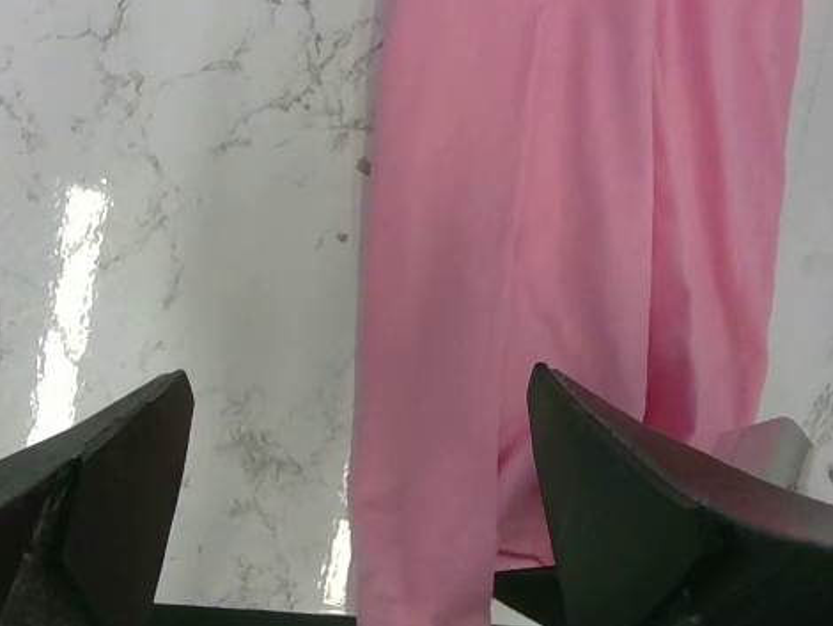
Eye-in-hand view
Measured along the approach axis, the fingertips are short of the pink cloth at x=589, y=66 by 0.225 m.
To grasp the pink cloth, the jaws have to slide right.
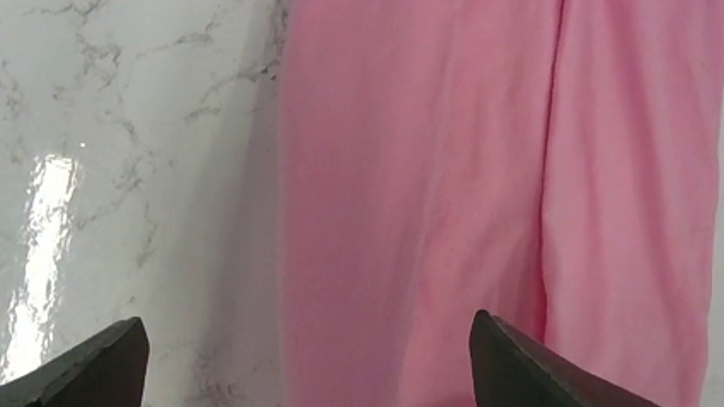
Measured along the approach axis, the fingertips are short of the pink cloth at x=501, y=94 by 0.202 m.
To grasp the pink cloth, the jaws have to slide right.
